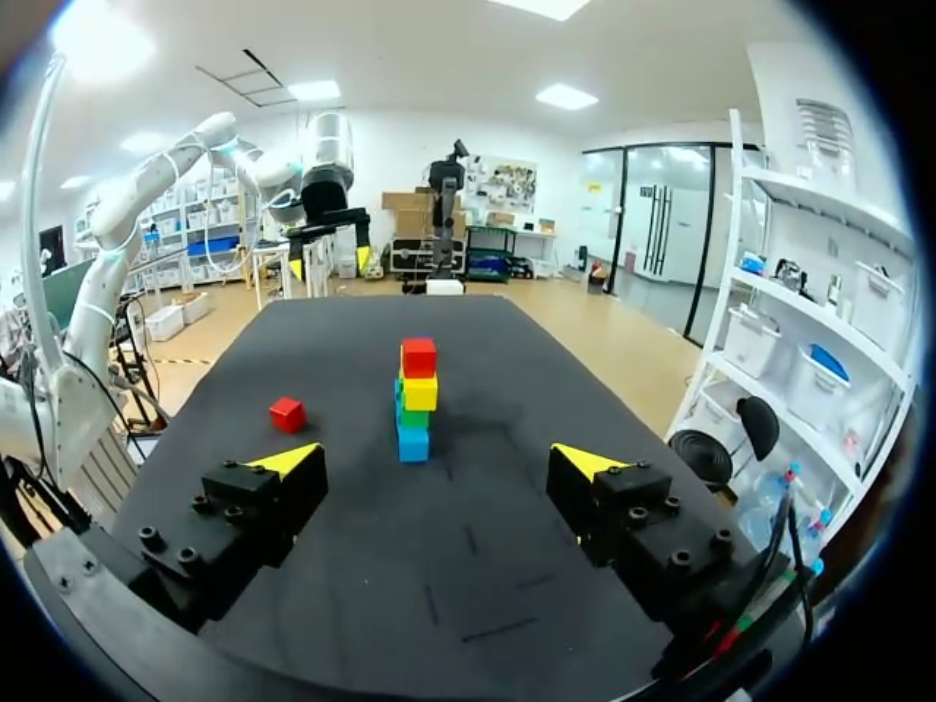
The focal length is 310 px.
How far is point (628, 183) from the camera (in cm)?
350.1
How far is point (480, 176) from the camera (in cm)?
417.9
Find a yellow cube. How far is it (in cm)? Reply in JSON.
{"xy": [420, 391], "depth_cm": 29.4}
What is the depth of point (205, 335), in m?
2.193
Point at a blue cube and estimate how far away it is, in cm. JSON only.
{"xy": [414, 439], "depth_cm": 30.6}
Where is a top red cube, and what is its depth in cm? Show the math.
Pixel: (417, 350)
Edges: (419, 340), (419, 378)
Size in the image = 378 − 340 = 38 px
Actual size ≈ 3.7 cm
Depth = focal length × actual size / size in the image = 310 × 3.7 / 38 = 30.2 cm
